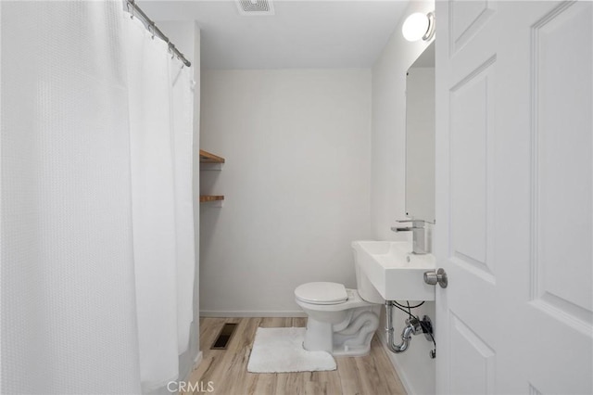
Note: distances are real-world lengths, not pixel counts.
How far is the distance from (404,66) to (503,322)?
1756 millimetres

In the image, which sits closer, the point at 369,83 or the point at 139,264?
the point at 139,264

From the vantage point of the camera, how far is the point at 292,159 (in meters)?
3.02

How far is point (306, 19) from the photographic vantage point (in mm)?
2137

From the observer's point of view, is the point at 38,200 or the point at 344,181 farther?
the point at 344,181

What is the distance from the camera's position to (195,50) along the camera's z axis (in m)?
2.19

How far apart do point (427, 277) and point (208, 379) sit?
1619mm

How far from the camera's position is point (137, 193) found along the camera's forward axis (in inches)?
50.1

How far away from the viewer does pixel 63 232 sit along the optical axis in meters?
0.82

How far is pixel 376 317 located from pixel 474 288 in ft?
5.42

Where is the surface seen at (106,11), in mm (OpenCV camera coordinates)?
(-600, -586, 991)

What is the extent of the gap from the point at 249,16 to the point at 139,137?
131 cm

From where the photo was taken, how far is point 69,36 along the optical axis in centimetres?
85

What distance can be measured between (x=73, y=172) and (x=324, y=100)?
97.6 inches

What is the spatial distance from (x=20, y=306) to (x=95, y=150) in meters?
0.44

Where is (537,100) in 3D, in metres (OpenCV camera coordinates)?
(0.48, -0.19, 0.62)

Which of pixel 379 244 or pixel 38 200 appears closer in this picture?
pixel 38 200

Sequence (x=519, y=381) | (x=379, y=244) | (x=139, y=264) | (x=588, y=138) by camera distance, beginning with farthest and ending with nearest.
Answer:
(x=379, y=244), (x=139, y=264), (x=519, y=381), (x=588, y=138)

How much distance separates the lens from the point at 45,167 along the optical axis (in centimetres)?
78

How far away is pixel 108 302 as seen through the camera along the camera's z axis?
94cm

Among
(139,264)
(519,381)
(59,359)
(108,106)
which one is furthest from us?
(139,264)

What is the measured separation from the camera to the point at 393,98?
7.41ft

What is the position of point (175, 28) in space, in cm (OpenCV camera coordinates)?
(-83, -116, 215)
